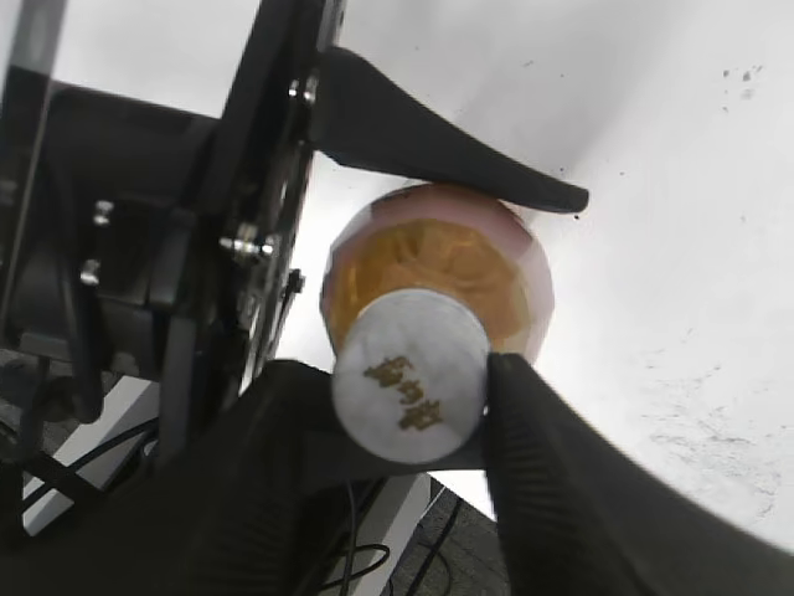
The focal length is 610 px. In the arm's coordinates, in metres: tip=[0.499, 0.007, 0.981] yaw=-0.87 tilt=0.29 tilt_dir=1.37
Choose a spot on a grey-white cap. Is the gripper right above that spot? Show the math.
Grey-white cap: pixel (412, 360)
Where the gripper would land: (394, 403)
Offset right in the picture ≈ 0.005 m
Offset up in the picture ≈ 0.013 m
Picture right, in the arm's axes = (cos(yaw), sin(yaw)) = (cos(-0.87), sin(-0.87)) = (0.645, -0.764)
Picture up, in the arm's axes = (-sin(yaw), cos(yaw)) = (0.764, 0.645)
Move = offset right × picture right + offset up × picture up = 0.005 × (0.645, -0.764) + 0.013 × (0.764, 0.645) = (0.013, 0.005) m
New position = tip + move = (0.499, 0.007) + (0.013, 0.005) = (0.512, 0.012) m
Length of the move = √(0.013² + 0.005²) = 0.014 m
Lined up (within 0.02 m)? 0.014 < 0.02, so yes
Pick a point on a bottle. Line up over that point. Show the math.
Bottle: pixel (437, 282)
Where the gripper would land: (394, 403)
Offset right in the picture ≈ 0.007 m
Offset up in the picture ≈ 0.019 m
Picture right, in the arm's axes = (cos(yaw), sin(yaw)) = (cos(-0.87), sin(-0.87)) = (0.645, -0.764)
Picture up, in the arm's axes = (-sin(yaw), cos(yaw)) = (0.764, 0.645)
Move = offset right × picture right + offset up × picture up = 0.007 × (0.645, -0.764) + 0.019 × (0.764, 0.645) = (0.019, 0.007) m
New position = tip + move = (0.499, 0.007) + (0.019, 0.007) = (0.518, 0.014) m
Length of the move = √(0.019² + 0.007²) = 0.02025 m
Lined up before moving (within 0.02 m)? 0.02025 ≥ 0.02, so no
